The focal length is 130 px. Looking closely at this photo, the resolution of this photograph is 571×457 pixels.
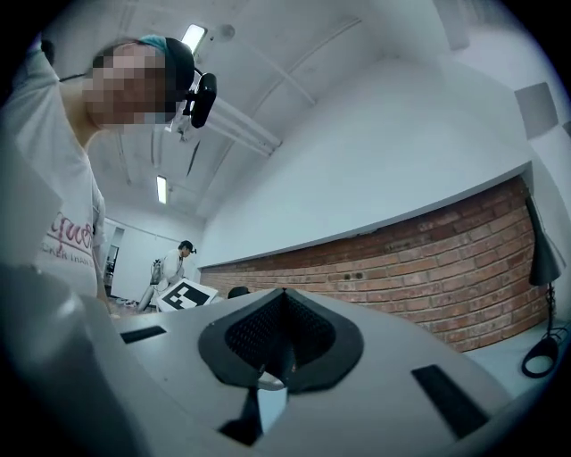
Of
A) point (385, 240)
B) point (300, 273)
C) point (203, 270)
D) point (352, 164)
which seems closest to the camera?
point (385, 240)

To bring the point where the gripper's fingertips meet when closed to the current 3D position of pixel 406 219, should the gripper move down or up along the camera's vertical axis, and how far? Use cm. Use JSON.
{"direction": "up", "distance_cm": 8.8}

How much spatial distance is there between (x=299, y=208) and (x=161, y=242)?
13.380 ft

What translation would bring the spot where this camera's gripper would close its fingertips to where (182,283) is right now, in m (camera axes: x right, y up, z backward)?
(-0.158, -0.038, -0.068)

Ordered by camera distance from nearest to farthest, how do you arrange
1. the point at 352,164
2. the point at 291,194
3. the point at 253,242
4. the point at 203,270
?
the point at 352,164, the point at 291,194, the point at 253,242, the point at 203,270

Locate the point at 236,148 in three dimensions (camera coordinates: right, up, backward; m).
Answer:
(-0.858, 1.367, -2.104)

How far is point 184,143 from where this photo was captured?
1.82 m

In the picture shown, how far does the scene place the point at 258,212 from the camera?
5.085 feet

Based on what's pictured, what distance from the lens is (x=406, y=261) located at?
0.52 meters

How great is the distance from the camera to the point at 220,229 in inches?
96.51

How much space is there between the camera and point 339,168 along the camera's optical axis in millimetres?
859

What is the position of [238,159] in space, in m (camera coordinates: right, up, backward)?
(-0.879, 1.253, -2.294)

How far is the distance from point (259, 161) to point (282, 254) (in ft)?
5.56

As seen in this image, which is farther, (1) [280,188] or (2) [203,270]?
(2) [203,270]

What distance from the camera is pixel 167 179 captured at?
2.52 meters

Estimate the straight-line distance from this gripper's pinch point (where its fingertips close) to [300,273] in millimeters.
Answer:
952

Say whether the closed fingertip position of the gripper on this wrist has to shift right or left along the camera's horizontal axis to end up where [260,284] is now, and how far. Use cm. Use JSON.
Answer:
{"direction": "left", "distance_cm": 24.9}

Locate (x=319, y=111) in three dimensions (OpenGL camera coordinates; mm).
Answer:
(407, 1376, -1296)

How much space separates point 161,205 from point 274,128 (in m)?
3.84

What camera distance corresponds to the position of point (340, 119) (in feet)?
3.23

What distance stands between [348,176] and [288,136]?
132.4cm

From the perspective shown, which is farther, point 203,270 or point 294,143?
point 203,270

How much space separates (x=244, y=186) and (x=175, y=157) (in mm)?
1600

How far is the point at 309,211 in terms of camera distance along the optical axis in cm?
97.0

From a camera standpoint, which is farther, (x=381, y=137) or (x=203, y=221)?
(x=203, y=221)

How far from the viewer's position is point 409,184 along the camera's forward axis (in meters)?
0.49

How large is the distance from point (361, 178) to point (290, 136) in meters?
1.35
